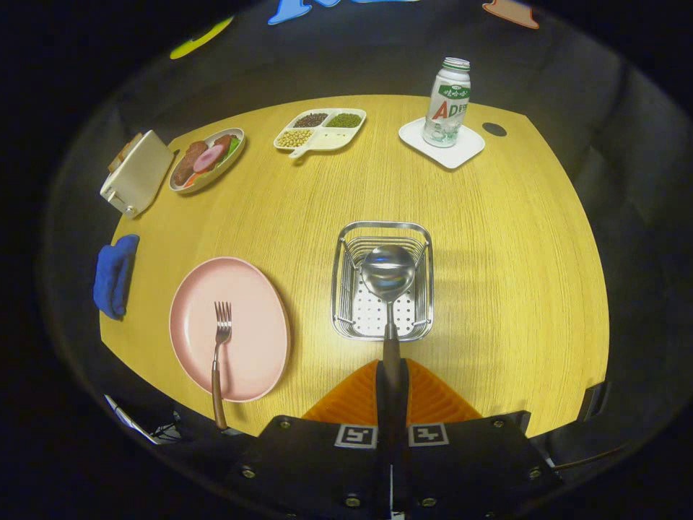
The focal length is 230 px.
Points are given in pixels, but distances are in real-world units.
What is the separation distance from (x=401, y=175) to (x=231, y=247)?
0.921ft

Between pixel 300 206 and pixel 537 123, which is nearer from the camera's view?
pixel 300 206

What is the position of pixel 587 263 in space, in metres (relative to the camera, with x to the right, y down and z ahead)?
(0.371, 0.005, 0.215)

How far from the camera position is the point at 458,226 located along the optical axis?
27.7cm

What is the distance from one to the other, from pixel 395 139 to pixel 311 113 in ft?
0.734

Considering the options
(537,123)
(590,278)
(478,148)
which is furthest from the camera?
(537,123)

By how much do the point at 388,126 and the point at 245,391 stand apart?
0.543 m

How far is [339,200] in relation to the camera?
0.319 metres

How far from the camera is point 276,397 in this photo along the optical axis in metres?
0.220

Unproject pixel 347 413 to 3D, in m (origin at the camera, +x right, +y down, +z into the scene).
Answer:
(-0.004, 0.077, 0.081)

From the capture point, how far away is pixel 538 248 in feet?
0.802

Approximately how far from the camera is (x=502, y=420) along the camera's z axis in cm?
5.1

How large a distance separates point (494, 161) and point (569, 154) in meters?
0.481

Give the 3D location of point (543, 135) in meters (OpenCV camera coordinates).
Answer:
(0.543, -0.442, 0.394)

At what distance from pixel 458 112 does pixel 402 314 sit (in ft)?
1.134

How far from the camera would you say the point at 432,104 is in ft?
0.858

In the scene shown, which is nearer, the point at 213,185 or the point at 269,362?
the point at 269,362

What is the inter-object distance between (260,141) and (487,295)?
0.528 m

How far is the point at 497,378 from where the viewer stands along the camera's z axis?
0.611 feet

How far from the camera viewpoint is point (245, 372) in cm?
23.5

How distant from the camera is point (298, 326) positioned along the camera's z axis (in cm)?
25.7

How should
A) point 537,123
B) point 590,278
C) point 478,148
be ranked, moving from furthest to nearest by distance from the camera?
point 537,123, point 478,148, point 590,278

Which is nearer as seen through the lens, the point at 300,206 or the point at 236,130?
the point at 300,206
